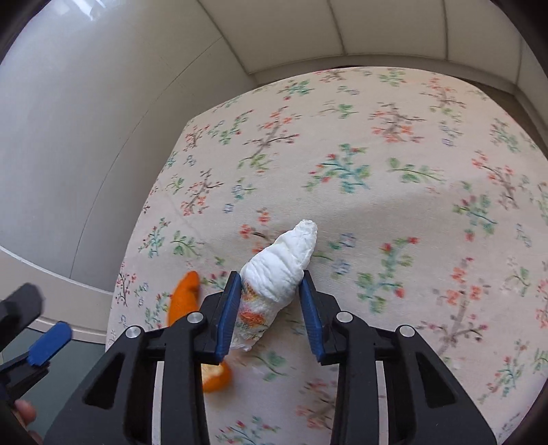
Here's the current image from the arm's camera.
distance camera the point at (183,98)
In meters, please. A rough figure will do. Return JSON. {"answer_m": 0.45}
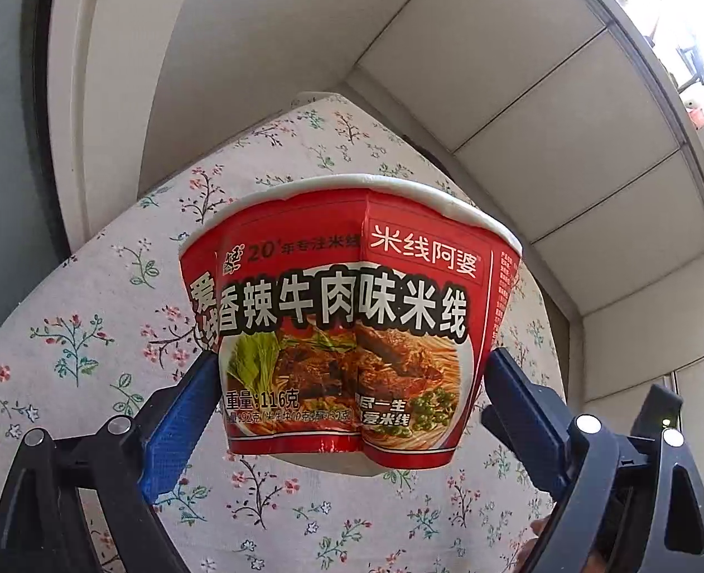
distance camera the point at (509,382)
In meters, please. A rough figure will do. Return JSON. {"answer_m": 0.09}
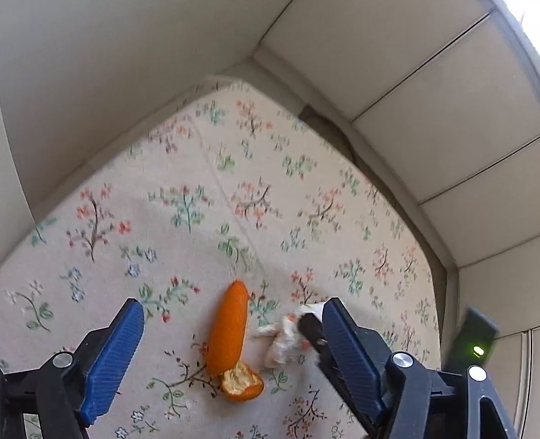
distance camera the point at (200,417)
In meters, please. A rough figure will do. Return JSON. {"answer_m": 0.17}
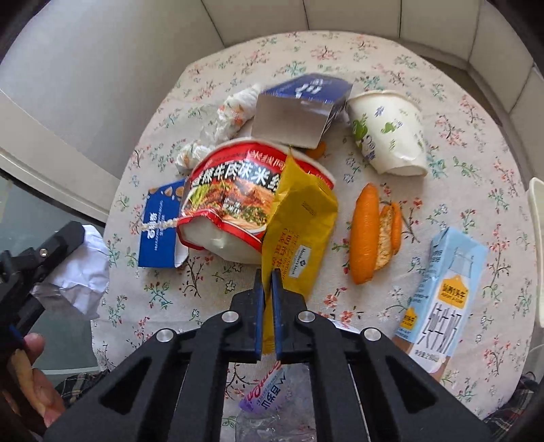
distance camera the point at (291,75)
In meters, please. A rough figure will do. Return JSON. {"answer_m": 0.23}
